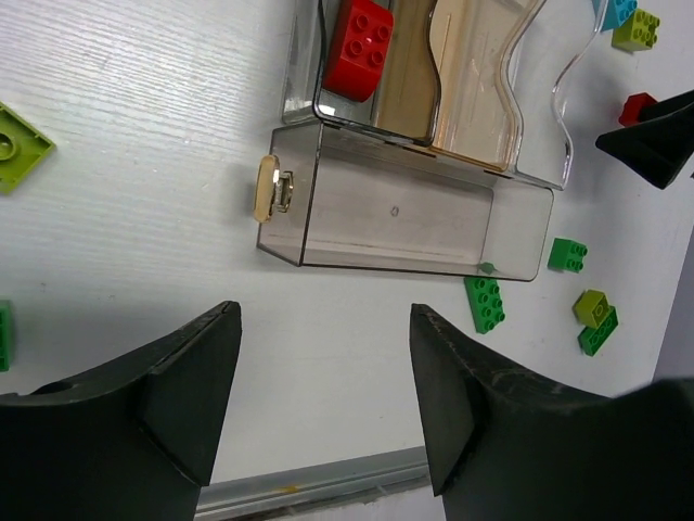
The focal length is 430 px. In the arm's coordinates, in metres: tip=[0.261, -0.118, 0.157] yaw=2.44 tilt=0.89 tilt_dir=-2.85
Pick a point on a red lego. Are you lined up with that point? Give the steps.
Red lego: at (362, 33)
Where the gripper would land if lowered vertically: (204, 257)
Gap right in the image ≈ 0.096 m
Gap up in the image ≈ 0.140 m
Image right, in the arm's axes = (cos(yaw), sin(yaw)) = (cos(2.44), sin(2.44)) = (-0.764, 0.645)
Image up, in the arm's axes = (-sin(yaw), cos(yaw)) = (-0.645, -0.764)
Move = gap right × image right + gap up × image up = 0.096 × (-0.764, 0.645) + 0.140 × (-0.645, -0.764) = (-0.164, -0.045) m
New position = tip + move = (0.261, -0.118) + (-0.164, -0.045) = (0.097, -0.163) m
Length of the move = √((-0.164)² + (-0.045)²) = 0.170 m
Lined up (within 0.02 m)? 0.170 ≥ 0.02, so no
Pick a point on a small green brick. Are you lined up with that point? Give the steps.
Small green brick: at (483, 290)
Where the gripper would land if lowered vertically: (204, 257)
Gap right in the image ≈ 0.253 m
Gap up in the image ≈ -0.051 m
Image right, in the arm's axes = (cos(yaw), sin(yaw)) = (cos(2.44), sin(2.44)) = (-0.764, 0.645)
Image up, in the arm's axes = (-sin(yaw), cos(yaw)) = (-0.645, -0.764)
Move = gap right × image right + gap up × image up = 0.253 × (-0.764, 0.645) + (-0.051) × (-0.645, -0.764) = (-0.160, 0.202) m
New position = tip + move = (0.261, -0.118) + (-0.160, 0.202) = (0.101, 0.084) m
Length of the move = √((-0.160)² + 0.202²) = 0.258 m
Lined up (within 0.02 m)? 0.258 ≥ 0.02, so no
